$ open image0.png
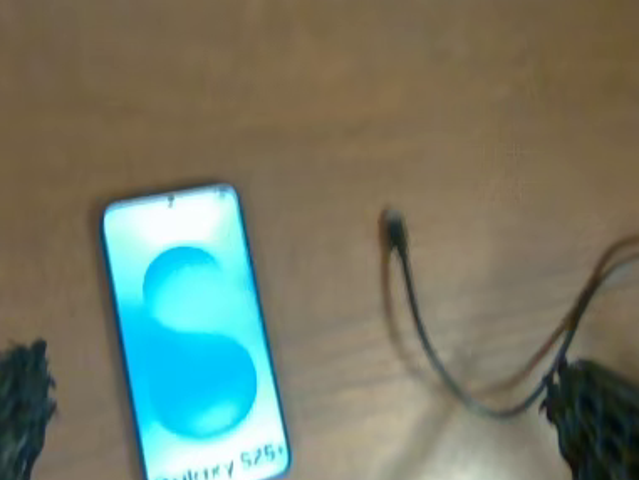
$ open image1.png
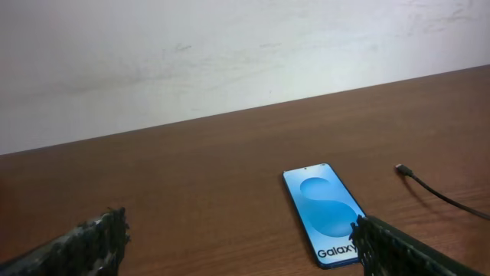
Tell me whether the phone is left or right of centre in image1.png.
right
